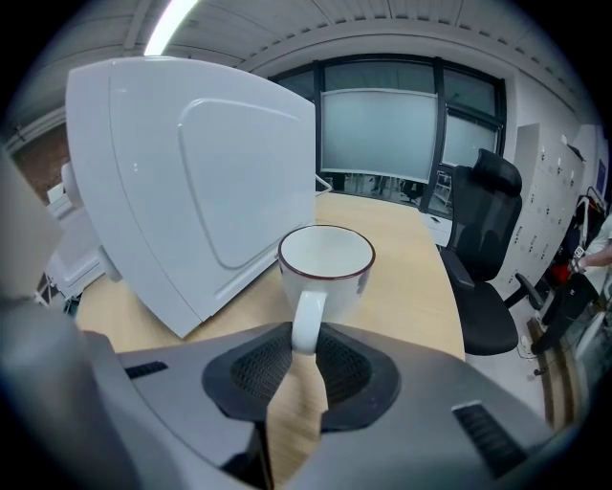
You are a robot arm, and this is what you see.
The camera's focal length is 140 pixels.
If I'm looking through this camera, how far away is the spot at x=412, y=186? 169.6 centimetres
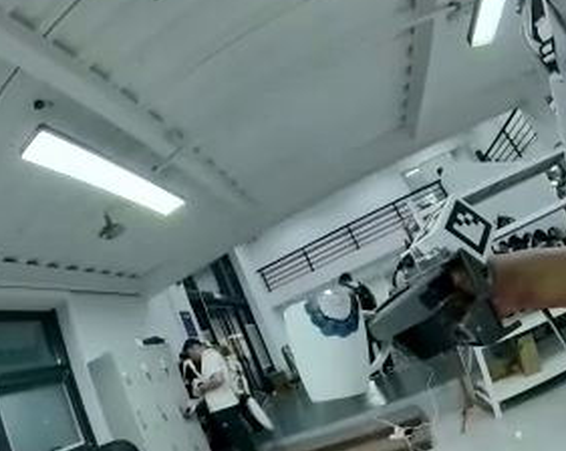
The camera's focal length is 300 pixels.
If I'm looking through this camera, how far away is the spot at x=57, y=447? 178.8 centimetres
